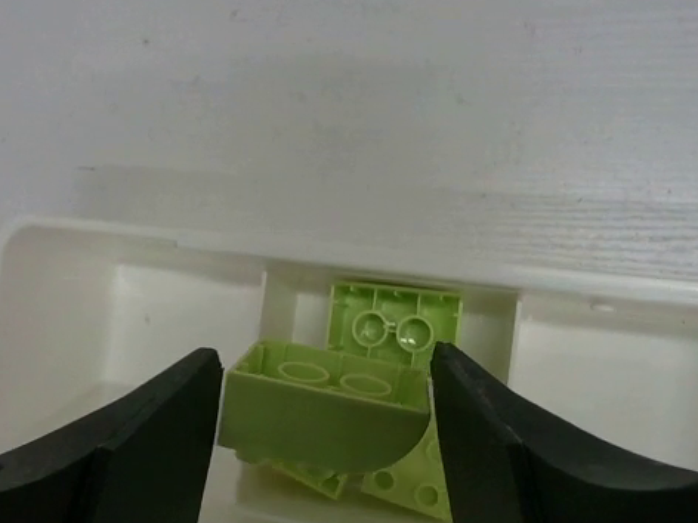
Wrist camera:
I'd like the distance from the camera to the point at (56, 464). About 7.5 centimeters.
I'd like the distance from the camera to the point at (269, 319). About 20.9 centimeters.
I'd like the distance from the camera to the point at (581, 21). About 22.7 centimeters.
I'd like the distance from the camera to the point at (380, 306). About 20.9 centimeters.
